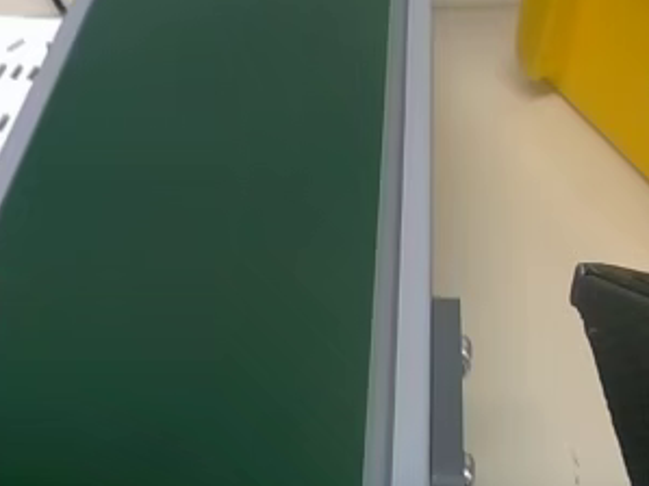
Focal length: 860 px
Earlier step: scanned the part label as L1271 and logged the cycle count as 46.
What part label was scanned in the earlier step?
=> The part label scanned was L1271.
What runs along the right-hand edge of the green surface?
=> A grey metal rail
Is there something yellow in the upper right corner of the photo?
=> Yes, a yellow object is partly visible there.
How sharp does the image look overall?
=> Soft and slightly blurry
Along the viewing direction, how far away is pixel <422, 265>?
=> 6.4 inches
